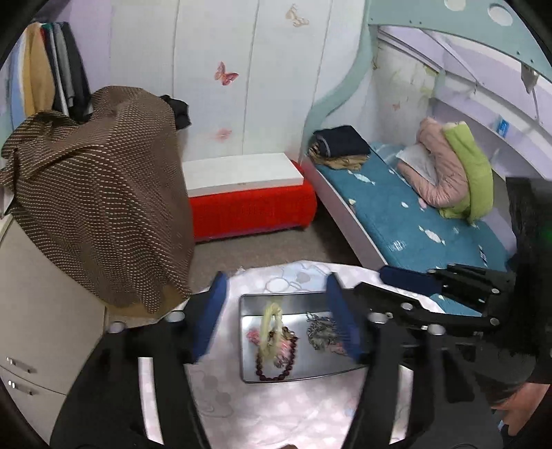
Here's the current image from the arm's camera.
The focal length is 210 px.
What depth would a depth sensor at the camera report for the brown patterned cloth located at (100,193)? Roughly is fine. 34 cm
What depth would a depth sensor at the camera report for the teal sheet located at (407,221)? Roughly is fine. 88 cm
What depth would a depth sensor at the camera report for the red bench located at (252,211)? Roughly is fine. 109 cm
What depth would a depth sensor at the camera report for point (162,234)? Roughly is fine. 53 cm
What depth would a depth sensor at the camera report for point (255,230)? Roughly is fine. 121 cm
